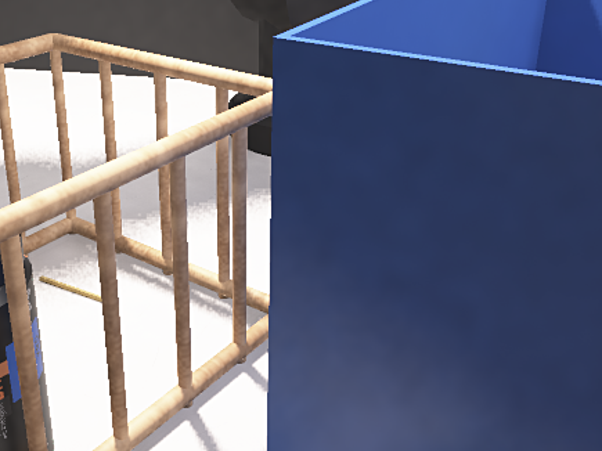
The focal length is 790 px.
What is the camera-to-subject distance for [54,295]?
0.516 meters

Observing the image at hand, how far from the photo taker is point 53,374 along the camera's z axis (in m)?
0.444

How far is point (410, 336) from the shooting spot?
0.932 ft

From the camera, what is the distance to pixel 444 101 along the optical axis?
9.55 inches

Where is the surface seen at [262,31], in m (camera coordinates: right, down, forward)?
(-0.036, -0.182, 0.731)

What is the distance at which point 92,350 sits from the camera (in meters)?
0.465

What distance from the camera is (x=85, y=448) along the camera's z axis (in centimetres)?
39.5

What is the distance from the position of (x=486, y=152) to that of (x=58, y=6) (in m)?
0.809

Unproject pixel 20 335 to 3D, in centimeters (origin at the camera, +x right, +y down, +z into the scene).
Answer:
(-11.1, 4.4, 30.6)

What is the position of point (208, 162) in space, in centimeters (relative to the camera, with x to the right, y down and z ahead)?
(-8.6, -5.8, 72.2)

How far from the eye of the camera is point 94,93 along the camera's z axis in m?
0.895

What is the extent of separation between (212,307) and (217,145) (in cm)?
10.9

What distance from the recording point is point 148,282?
0.535 meters

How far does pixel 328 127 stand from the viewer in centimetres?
26.6
